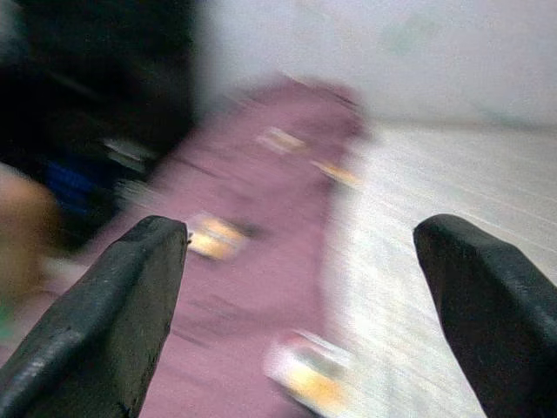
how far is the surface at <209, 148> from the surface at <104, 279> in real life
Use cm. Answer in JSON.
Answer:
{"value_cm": 87.4}
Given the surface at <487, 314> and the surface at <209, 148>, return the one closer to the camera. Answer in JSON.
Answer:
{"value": "surface at <487, 314>"}
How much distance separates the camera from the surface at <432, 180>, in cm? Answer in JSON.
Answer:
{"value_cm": 84.3}
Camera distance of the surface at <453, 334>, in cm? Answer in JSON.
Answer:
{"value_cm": 8.7}
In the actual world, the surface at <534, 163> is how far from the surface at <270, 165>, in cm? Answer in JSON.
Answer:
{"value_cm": 69.2}
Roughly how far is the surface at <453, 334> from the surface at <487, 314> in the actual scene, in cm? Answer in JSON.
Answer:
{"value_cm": 1.8}
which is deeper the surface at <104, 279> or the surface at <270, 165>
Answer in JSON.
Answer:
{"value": "surface at <270, 165>"}
